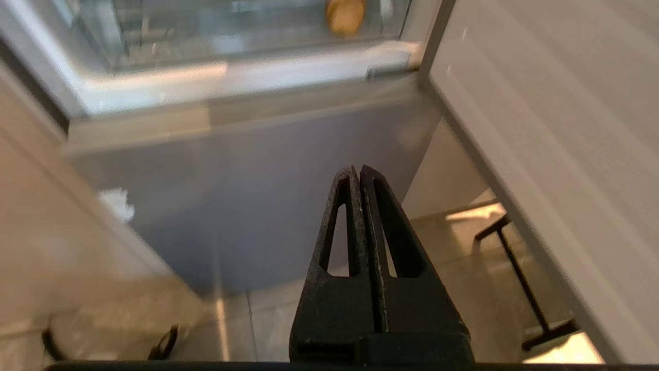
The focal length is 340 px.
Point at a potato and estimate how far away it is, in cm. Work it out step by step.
Position in the image: (345, 15)
Edges: (326, 18), (363, 18)
Apparent size = 363 − 326 = 37 px
Physical size ≈ 5.9 cm
Distance from the camera = focal length × physical size / apparent size = 340 × 5.9 / 37 = 54.2 cm
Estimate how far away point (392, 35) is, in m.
0.557
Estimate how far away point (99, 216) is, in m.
0.730
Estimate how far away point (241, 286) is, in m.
1.060
